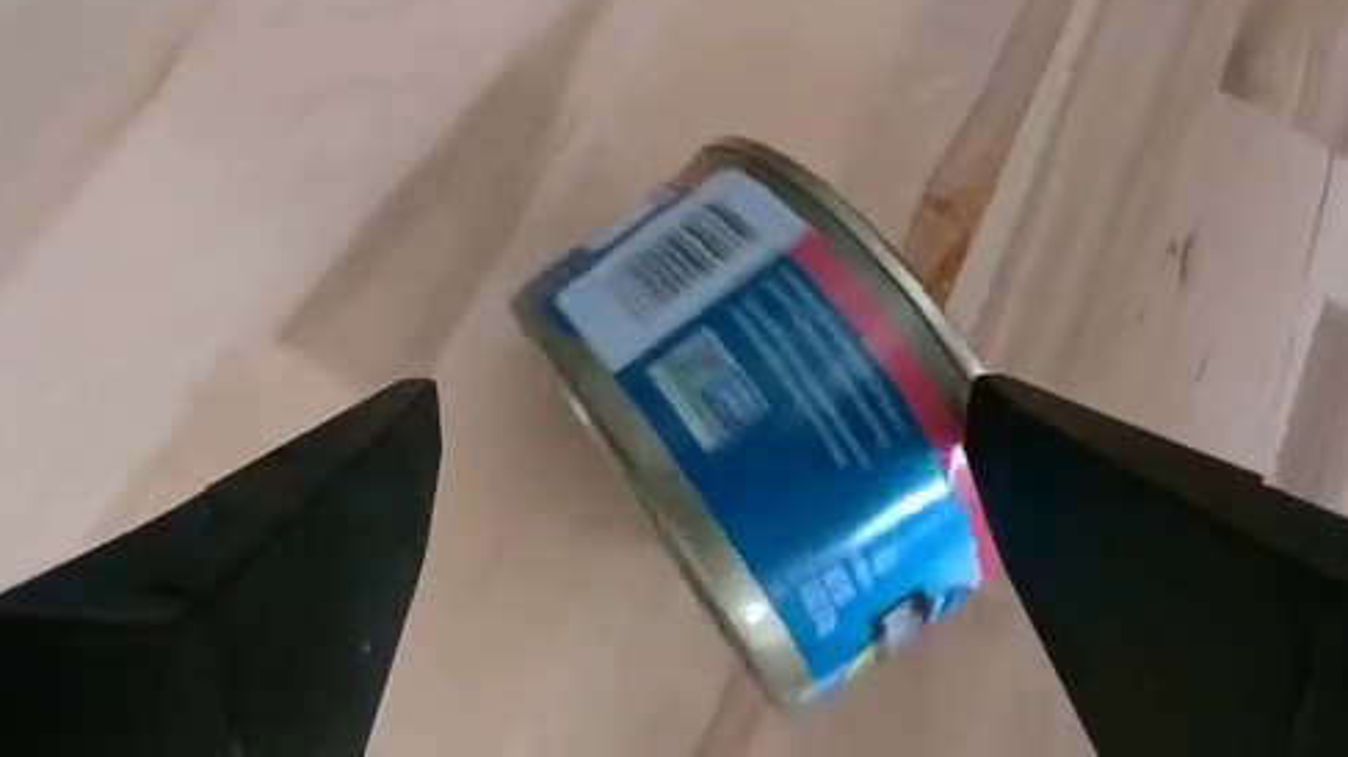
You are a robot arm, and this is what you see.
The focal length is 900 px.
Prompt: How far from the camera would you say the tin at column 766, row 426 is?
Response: 110mm.

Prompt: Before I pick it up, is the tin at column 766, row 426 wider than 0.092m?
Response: No.

